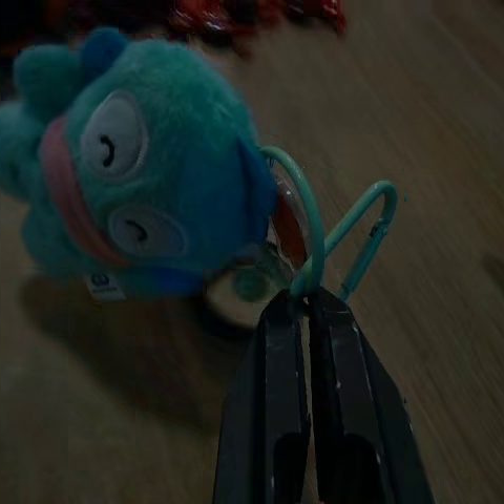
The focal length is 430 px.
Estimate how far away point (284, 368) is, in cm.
7.9
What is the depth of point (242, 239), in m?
0.12
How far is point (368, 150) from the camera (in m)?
0.25
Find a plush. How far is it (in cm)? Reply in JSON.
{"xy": [124, 142], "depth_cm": 10.6}
